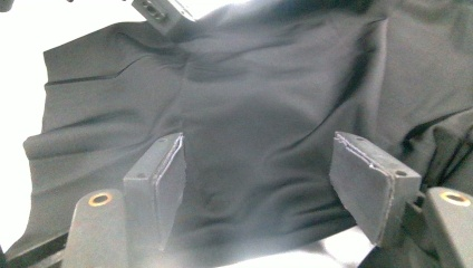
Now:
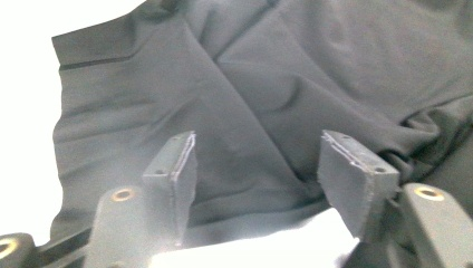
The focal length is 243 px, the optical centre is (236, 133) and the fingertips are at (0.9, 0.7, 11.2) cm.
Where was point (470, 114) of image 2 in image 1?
[469, 131]
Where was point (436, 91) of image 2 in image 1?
[433, 106]
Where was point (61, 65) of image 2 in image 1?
[49, 81]
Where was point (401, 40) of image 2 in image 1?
[396, 55]
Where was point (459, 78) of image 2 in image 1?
[455, 92]
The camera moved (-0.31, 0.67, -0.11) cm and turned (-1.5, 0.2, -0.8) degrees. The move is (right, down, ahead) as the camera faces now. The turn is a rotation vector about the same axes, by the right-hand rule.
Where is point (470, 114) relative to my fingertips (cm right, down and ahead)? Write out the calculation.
Same point in image 1: (469, 131)
Lens distortion: small
Without the rotation = (469, 131) rotated by (1.5, -0.2, 0.8) degrees = (468, 128)
Disparity in y = 128 - 114 = 14 px
Pixels from centre = 128 - 133 = -5 px
Depth = (focal length · move down - pixels from centre · move ahead) / disparity = (243 · 0.67 - (-5) · (-0.11)) / 14 = (162.81 - 0.55) / 14 = 162.26 / 14 = 11.6 cm
Right of the camera = (x - centre x) · depth / focal length = (470 - 236) · 11.6 / 243 = 11.2 cm
Down from the camera = (y - centre y) · depth / focal length = (114 - 133) · 11.6 / 243 = -0.9 cm
From the fingertips = (right, down, depth) - fingertips = (11.2, -0.9, 11.6) - (0.9, 0.7, 11.2) = (10.3, -1.6, 0.4) cm
Between the fingers? no
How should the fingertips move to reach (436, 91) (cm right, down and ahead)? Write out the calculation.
Same point in image 1: (433, 106)
Lens distortion: small
Without the rotation = (433, 106) rotated by (1.5, -0.2, 0.8) degrees = (433, 102)
Disparity in y = 102 - 91 = 11 px
Pixels from centre = 102 - 133 = -31 px
Depth = (focal length · move down - pixels from centre · move ahead) / disparity = (243 · 0.67 - (-31) · (-0.11)) / 11 = (162.81 - 3.41) / 11 = 159.4 / 11 = 14.5 cm
Right of the camera ≈ 12.1 cm
Down from the camera ≈ -2.6 cm
From the fingertips = (right, down, depth) - fingertips = (12.1, -2.6, 14.5) - (0.9, 0.7, 11.2) = (11.2, -3.3, 3.3) cm
Between the fingers? no
